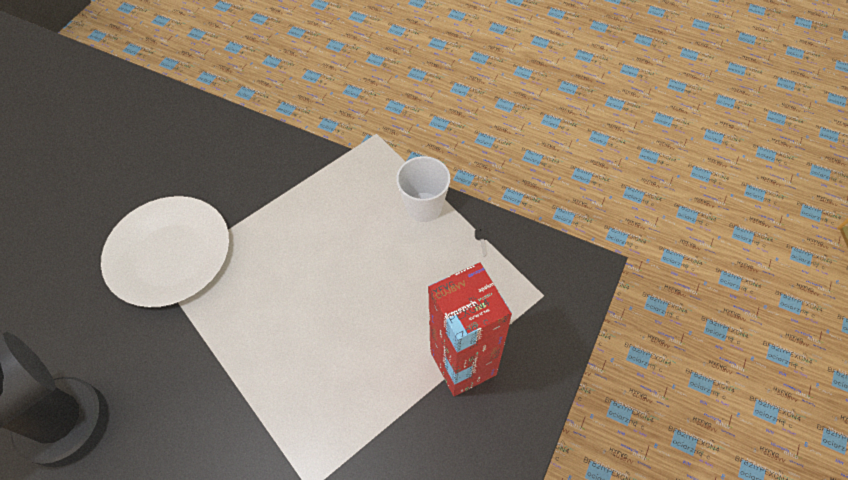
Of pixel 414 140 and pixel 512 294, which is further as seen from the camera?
pixel 414 140

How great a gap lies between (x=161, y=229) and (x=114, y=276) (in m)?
0.102

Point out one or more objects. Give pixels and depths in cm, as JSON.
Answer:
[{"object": "cup", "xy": [423, 185], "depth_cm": 101.5}]

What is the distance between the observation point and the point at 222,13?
7.261ft

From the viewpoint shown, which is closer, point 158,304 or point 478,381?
point 478,381

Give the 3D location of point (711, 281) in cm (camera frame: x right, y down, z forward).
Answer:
(75.7, 10.9, 166.1)

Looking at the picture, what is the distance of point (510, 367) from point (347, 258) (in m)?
0.297

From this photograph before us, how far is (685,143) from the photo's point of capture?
1890 mm

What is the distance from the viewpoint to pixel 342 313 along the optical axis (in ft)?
3.049

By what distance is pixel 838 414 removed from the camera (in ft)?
4.867

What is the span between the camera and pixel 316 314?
36.58 inches

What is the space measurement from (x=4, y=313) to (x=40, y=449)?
0.248 m

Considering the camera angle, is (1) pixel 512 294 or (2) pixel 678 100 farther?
(2) pixel 678 100

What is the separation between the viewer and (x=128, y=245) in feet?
3.226

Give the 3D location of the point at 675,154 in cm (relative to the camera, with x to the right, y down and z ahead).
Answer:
(74.6, -25.3, 187.0)

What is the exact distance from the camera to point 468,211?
3.326 ft

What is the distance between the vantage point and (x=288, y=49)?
2.119 m

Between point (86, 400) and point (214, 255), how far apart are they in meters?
0.263
